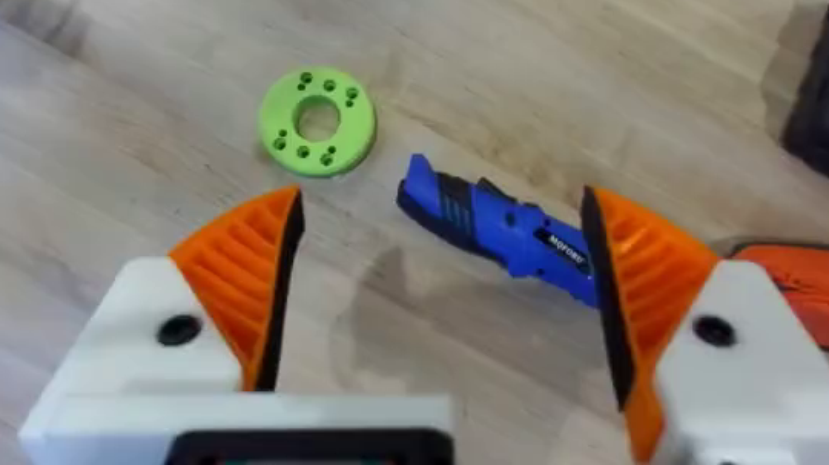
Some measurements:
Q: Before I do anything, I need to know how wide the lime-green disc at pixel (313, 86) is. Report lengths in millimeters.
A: 88
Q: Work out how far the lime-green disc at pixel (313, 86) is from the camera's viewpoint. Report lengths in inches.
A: 17.4
